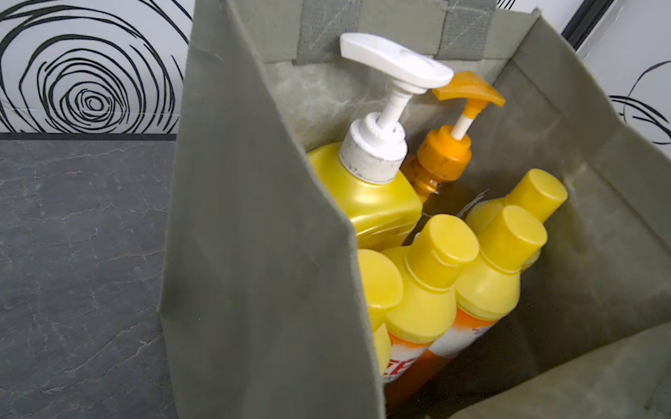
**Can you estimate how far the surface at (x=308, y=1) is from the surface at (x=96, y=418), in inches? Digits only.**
12.5

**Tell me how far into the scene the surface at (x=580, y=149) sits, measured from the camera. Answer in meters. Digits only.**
0.250

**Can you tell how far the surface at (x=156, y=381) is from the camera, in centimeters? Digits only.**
32.3

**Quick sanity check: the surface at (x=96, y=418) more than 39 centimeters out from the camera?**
Nope

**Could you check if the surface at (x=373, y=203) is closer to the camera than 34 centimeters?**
Yep

